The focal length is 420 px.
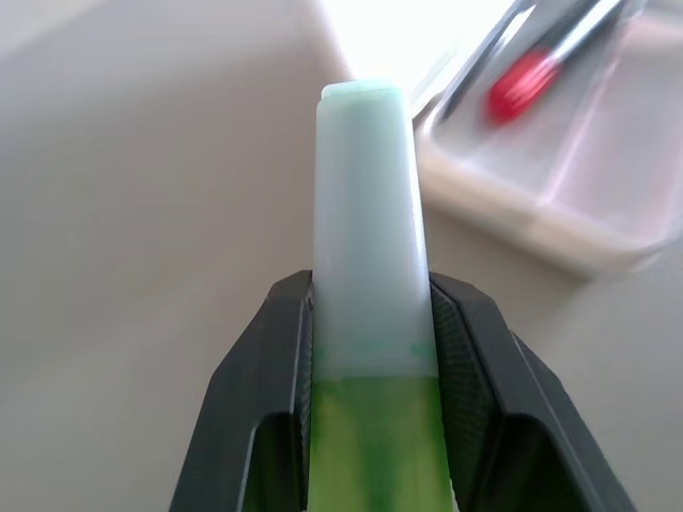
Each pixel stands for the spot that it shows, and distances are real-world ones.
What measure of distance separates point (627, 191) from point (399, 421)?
0.133 metres

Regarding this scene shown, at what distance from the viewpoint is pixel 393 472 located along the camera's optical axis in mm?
71

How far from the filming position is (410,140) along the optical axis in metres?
0.099

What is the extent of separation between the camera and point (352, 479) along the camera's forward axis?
0.072 metres

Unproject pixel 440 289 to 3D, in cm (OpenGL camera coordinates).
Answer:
(1.9, -0.6, -8.1)

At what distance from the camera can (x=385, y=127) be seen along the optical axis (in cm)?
9.7

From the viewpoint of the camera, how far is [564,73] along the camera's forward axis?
0.180 m

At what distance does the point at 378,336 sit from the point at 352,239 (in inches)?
0.80

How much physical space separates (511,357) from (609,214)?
11.3 cm

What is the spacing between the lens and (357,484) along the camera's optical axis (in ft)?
0.235

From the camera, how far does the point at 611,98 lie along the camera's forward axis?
0.570 feet

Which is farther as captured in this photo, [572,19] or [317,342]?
[572,19]

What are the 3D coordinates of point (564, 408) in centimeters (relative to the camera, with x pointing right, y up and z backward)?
(3.1, -2.1, -5.8)

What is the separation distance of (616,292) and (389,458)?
10.1cm

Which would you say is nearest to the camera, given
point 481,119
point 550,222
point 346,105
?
point 346,105

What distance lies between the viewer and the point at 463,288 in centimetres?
8.0

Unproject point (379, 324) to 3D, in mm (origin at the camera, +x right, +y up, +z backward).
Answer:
(7, -13, -79)

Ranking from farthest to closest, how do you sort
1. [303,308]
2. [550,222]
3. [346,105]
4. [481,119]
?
[481,119], [550,222], [346,105], [303,308]

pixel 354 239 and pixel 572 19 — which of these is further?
pixel 572 19

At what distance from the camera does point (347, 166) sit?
0.094 meters

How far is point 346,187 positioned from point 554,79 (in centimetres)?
13.9

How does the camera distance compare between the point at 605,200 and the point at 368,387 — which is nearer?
the point at 368,387

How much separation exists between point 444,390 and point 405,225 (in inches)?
1.32
